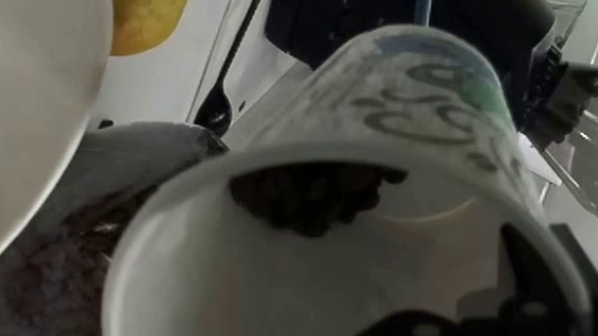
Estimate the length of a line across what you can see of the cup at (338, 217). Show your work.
Real size ≈ 8.3 cm
Endpoints: (103, 297), (519, 157)
Size in the image = √((519 - 103)² + (297 - 157)²) = 439 px
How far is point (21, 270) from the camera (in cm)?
36.1
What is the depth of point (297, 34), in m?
0.674
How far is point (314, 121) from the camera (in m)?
0.148
